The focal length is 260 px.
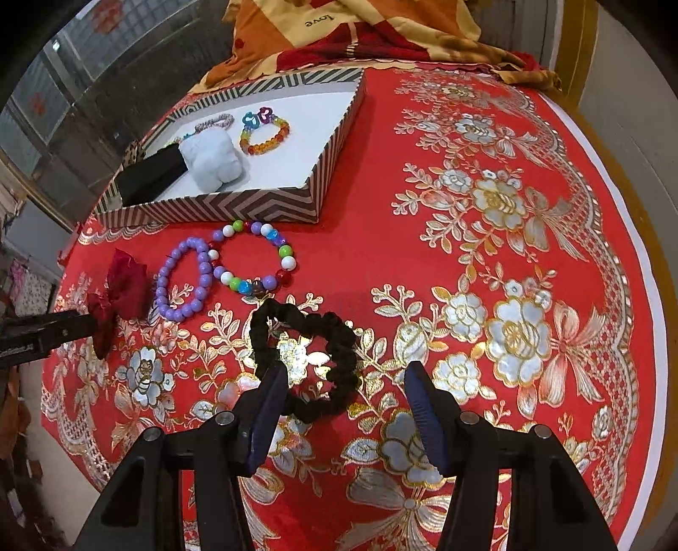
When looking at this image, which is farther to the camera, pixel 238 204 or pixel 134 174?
pixel 134 174

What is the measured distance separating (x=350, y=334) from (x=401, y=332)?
0.095ft

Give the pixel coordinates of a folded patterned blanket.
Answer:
(360,30)

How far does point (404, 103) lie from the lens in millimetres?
233

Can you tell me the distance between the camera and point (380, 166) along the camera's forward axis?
0.634ft

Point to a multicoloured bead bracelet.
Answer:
[254,258]

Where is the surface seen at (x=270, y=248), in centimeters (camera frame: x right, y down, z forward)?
(-5.0, -3.6, 17.6)

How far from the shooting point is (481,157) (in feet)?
0.608

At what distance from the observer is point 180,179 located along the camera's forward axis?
0.234m

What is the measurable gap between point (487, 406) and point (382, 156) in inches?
7.98

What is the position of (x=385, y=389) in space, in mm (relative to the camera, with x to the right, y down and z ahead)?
(23, 47, 132)

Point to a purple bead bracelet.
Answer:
(184, 279)

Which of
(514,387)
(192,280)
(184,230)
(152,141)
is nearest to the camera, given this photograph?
(514,387)

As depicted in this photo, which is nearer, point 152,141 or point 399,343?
point 399,343

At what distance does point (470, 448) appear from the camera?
0.060 meters

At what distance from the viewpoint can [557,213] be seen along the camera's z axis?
15.4 centimetres

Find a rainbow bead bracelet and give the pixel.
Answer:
(265, 135)

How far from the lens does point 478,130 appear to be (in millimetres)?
200

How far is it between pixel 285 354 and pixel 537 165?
0.278 m

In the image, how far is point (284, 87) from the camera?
25.1 centimetres

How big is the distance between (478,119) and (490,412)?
288mm

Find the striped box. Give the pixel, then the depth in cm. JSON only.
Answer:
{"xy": [211, 208], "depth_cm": 17.2}

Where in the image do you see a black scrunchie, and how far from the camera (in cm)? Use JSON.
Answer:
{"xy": [305, 360], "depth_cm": 14.4}
